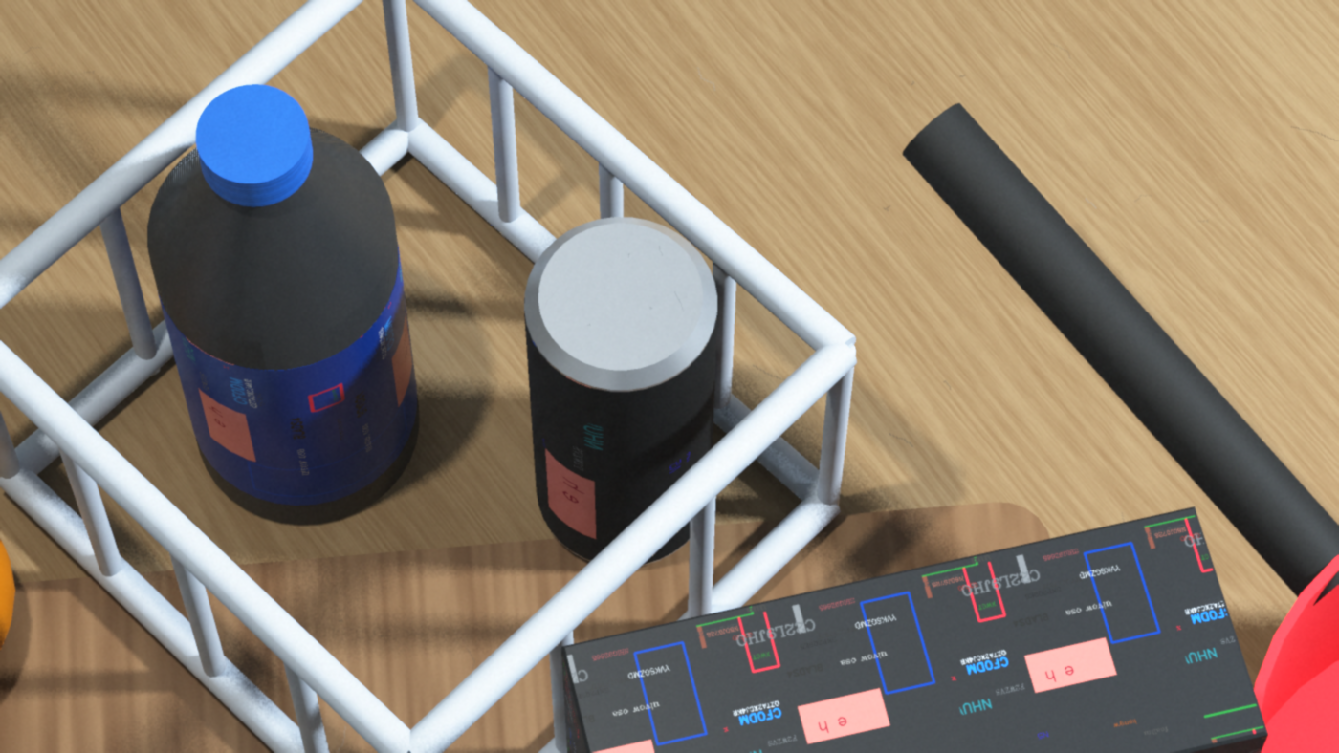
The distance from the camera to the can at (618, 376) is 104.6 centimeters.
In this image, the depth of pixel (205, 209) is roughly 104.0 centimeters.
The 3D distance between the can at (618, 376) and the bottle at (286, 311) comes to 9.2 centimeters.
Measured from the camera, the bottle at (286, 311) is 105.1 centimeters away.
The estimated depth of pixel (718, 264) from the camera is 108.4 centimeters.
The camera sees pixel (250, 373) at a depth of 107.5 centimeters.
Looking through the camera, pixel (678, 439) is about 109.0 centimeters away.
